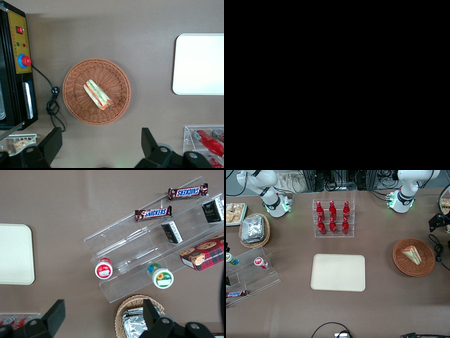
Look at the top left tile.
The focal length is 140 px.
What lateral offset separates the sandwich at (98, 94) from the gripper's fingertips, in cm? left: 4.3 centimeters
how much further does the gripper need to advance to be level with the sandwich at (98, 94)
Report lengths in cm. 37.3 centimeters
